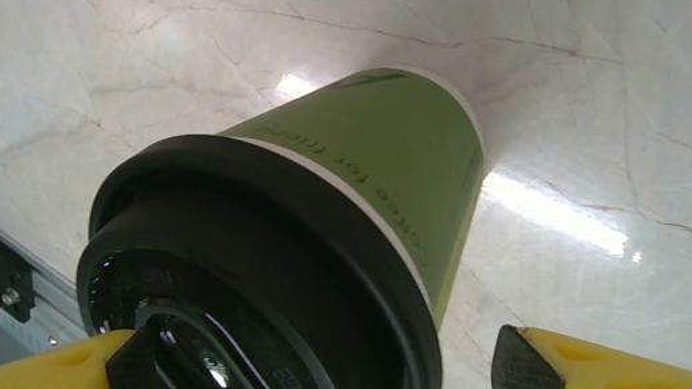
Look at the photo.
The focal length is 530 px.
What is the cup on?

The cup is on a pale, shiny surface with a marble pattern.

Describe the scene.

A green paper cup with a black plastic lid is seen close up on a pale, marble-patterned surface with bright reflections. Yellow and black gripper fingers show at the bottom left and bottom right. Part of a metal piece with screws is visible at the left edge.

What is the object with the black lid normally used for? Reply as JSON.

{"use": "holding a hot drink such as coffee"}

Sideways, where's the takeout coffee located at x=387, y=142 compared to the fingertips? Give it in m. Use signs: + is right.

0.016

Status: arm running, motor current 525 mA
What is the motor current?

The motor current is 525 mA.

